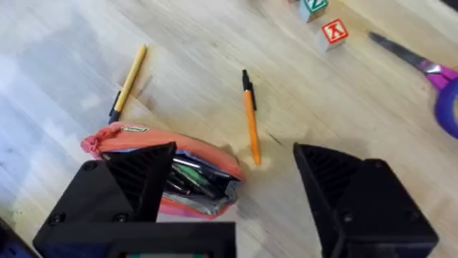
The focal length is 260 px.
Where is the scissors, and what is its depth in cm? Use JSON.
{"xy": [441, 75], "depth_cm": 37.0}
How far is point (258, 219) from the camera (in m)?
0.389
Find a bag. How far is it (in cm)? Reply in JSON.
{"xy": [124, 136], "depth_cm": 34.1}
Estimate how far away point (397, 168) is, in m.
0.375
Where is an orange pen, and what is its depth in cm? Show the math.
Position in the image: (248, 90)
Opposite edges: (245, 70), (258, 164)
Span in pixels = sqrt((258 - 245)^2 + (164 - 70)^2) = 95 px
Physical span: about 14.3 cm
Distance from the camera = focal length * physical span / span in pixels = 260 * 14.3 / 95 = 39.1 cm
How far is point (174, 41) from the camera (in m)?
0.424
